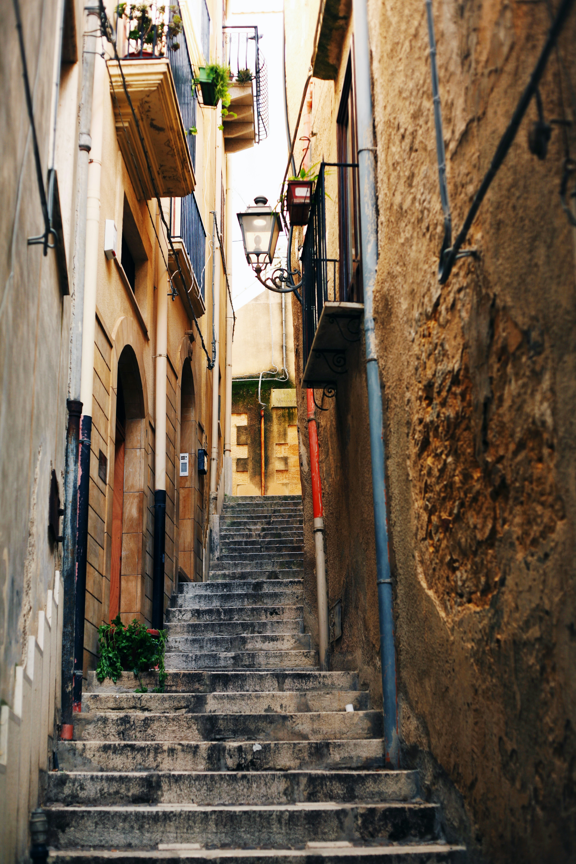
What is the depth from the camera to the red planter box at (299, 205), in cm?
703.1
